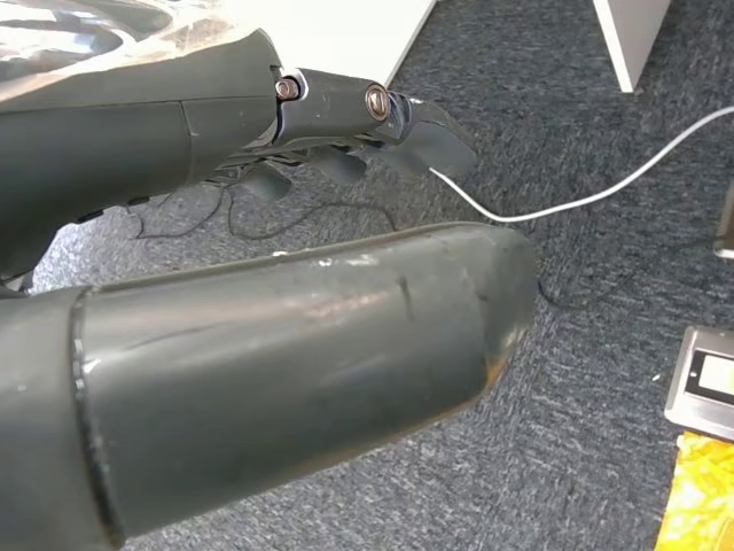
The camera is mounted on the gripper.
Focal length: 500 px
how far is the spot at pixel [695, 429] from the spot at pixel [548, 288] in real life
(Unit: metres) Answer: It comes to 0.218 m.
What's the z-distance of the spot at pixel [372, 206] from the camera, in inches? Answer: Approximately 33.8 in.
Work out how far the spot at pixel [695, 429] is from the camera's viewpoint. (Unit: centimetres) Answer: 51.8 cm from the camera.
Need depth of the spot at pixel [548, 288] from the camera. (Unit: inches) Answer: 25.7 in or so.
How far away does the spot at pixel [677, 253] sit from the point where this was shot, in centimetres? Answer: 60.7 cm from the camera.
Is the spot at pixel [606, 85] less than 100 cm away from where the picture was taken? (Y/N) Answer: Y
